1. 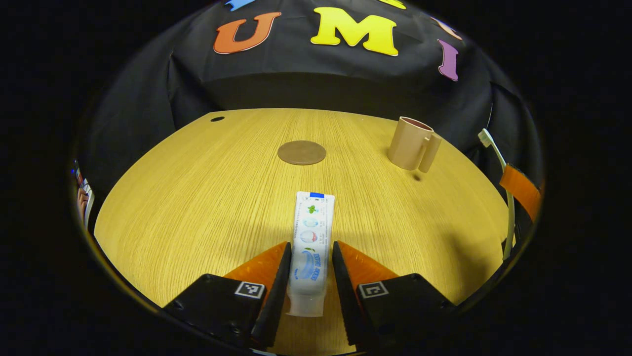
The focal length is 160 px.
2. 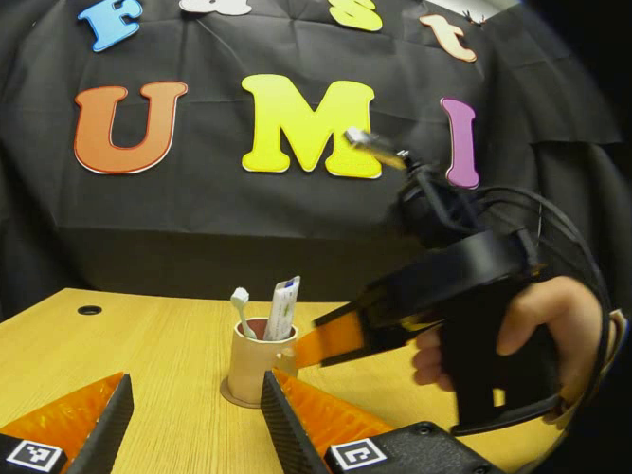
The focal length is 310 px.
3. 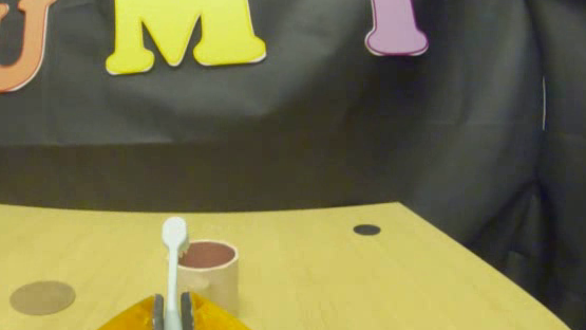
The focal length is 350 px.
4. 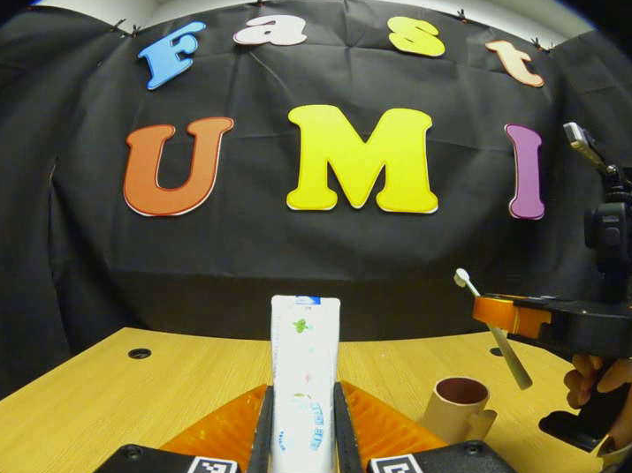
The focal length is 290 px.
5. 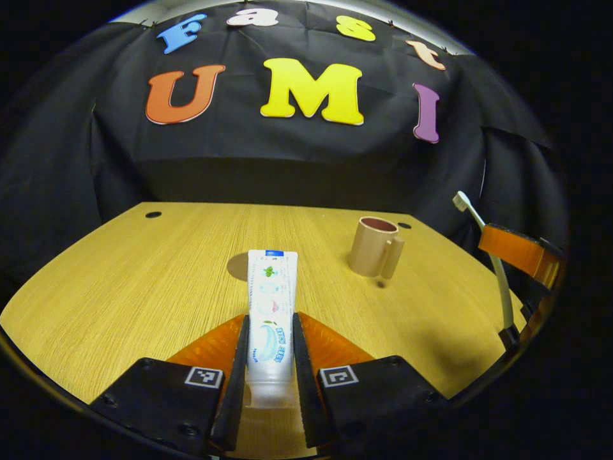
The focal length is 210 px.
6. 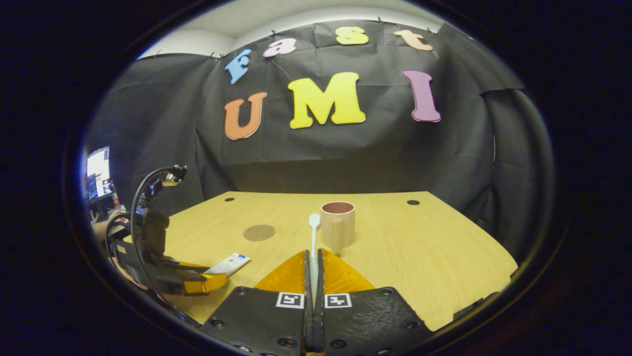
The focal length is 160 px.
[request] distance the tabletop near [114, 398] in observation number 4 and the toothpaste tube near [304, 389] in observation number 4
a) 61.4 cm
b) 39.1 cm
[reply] b
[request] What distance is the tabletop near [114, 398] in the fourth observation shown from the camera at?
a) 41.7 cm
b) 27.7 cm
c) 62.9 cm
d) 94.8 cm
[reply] b
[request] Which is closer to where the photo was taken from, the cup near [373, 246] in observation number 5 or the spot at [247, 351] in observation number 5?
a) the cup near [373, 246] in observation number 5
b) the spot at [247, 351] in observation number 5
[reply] b
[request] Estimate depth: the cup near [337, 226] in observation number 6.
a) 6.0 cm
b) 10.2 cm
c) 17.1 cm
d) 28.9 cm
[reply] d
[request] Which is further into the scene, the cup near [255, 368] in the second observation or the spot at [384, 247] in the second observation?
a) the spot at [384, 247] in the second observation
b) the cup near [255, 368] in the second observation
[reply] a
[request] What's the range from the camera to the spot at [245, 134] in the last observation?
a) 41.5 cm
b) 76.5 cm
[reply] b
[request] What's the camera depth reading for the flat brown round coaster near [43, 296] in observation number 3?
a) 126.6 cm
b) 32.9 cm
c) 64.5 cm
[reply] b
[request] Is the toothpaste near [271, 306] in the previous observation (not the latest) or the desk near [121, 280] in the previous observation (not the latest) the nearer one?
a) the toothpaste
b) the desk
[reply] a
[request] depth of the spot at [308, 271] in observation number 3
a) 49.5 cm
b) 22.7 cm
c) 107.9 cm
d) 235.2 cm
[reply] a
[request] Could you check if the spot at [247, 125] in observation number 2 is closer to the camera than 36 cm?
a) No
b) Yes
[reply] a
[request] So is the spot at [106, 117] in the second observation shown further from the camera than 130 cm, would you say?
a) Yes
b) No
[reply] b
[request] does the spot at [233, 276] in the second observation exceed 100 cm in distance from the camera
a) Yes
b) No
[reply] b
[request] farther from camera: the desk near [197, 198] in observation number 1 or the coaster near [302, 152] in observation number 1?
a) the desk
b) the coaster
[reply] b
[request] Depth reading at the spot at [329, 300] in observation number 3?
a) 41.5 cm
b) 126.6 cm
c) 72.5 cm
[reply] a
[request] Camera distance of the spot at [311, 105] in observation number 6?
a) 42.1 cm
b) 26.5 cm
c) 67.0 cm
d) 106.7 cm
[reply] c
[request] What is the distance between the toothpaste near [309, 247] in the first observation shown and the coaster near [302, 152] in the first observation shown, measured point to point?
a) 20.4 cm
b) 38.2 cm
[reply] a
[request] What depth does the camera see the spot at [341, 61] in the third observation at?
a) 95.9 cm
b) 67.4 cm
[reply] b
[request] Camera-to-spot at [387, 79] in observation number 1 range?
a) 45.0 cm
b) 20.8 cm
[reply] a
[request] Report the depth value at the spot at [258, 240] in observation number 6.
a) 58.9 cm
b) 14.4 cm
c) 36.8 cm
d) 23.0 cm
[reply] c
